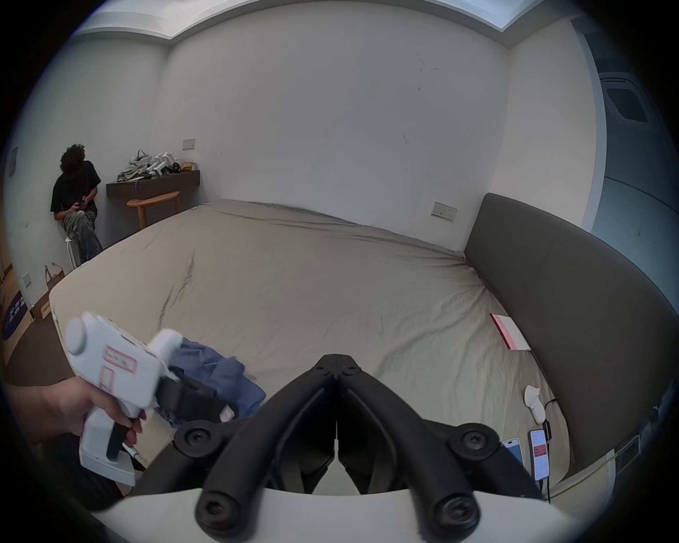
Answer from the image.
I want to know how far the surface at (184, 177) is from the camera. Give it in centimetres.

120.9

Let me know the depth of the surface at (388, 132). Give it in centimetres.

106.5

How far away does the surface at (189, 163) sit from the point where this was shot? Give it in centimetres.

125.4

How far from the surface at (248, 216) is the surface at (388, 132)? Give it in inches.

41.1

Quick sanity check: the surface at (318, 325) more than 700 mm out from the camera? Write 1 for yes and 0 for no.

0

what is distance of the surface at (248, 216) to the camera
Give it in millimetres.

1139

